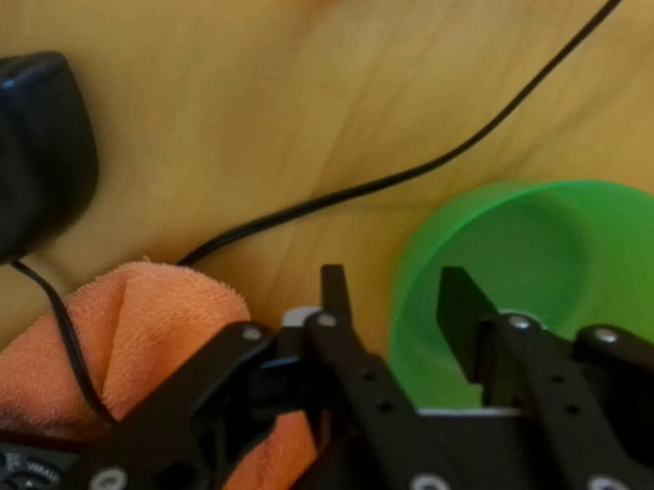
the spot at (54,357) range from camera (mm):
205
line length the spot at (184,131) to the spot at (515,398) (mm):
152
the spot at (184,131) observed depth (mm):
195
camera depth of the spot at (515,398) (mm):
107
